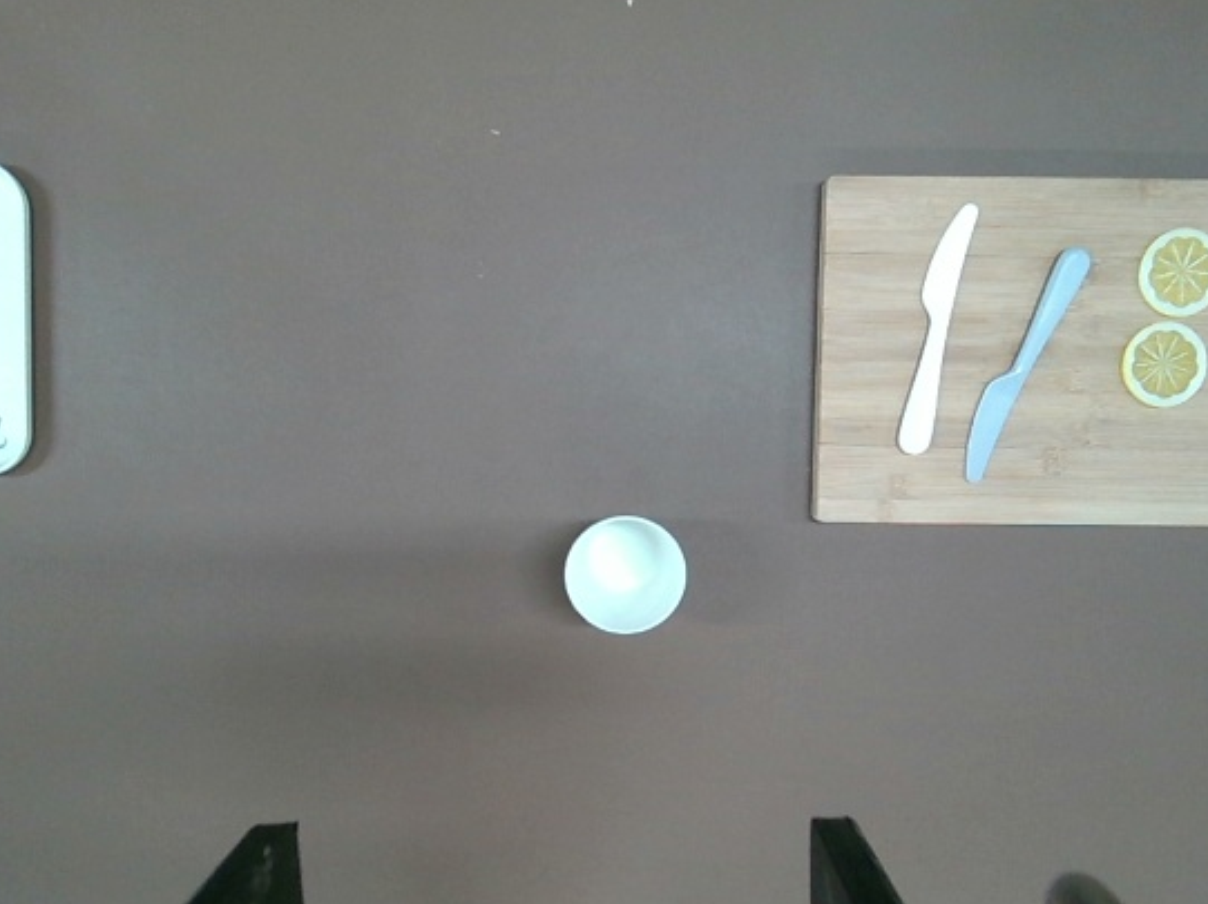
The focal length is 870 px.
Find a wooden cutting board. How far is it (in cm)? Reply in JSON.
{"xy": [1086, 454], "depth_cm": 60.8}
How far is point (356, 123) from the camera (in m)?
0.597
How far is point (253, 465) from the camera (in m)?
0.625
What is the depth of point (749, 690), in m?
0.641
